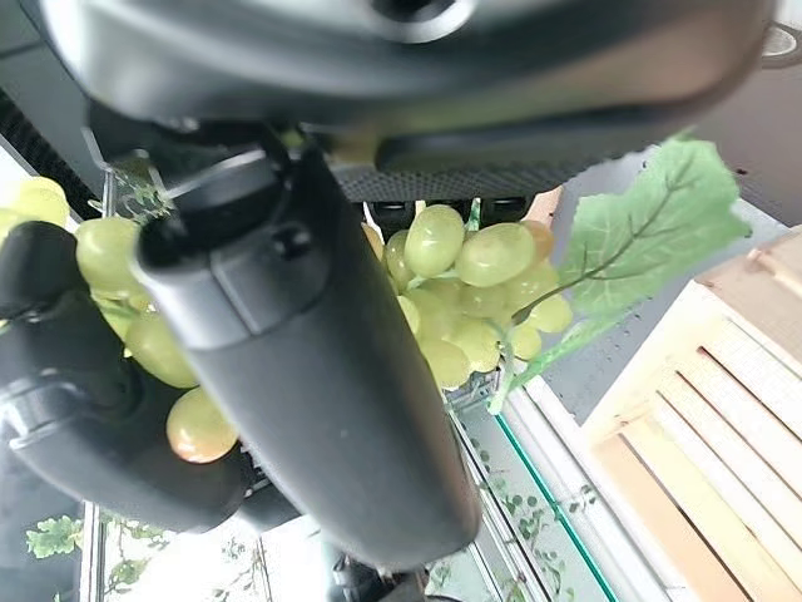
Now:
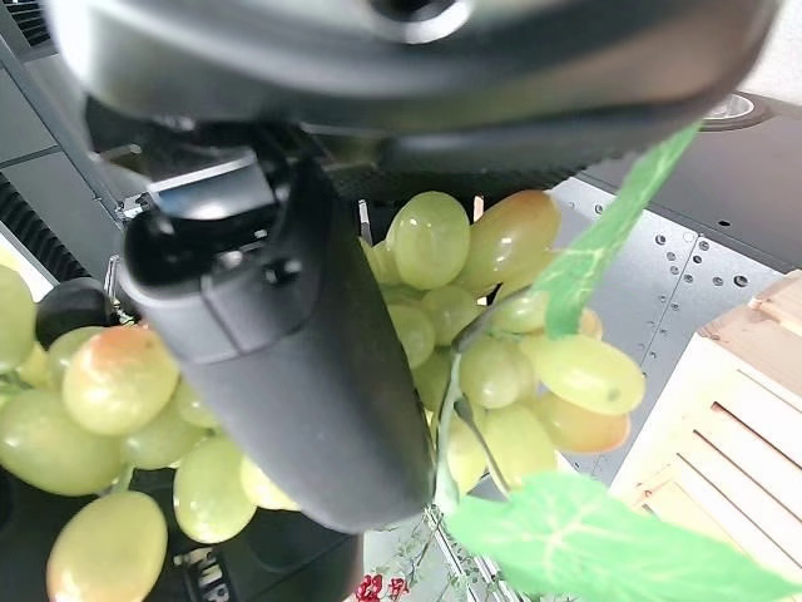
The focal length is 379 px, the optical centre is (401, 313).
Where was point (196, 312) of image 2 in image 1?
moved
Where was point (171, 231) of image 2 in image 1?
on the gripper
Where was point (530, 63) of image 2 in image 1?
on the gripper
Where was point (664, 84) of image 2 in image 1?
on the gripper
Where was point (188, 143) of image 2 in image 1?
on the gripper
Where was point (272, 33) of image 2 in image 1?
on the gripper
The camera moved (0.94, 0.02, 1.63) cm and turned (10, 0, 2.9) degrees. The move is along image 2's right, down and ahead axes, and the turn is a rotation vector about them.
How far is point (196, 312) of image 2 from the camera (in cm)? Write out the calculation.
In image 1: it moved, so can't triangulate
Depth by eye ≈ 4.7 cm
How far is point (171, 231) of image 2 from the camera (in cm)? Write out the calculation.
In image 1: it moves with the camera, so can't triangulate
Depth by eye ≈ 5.4 cm
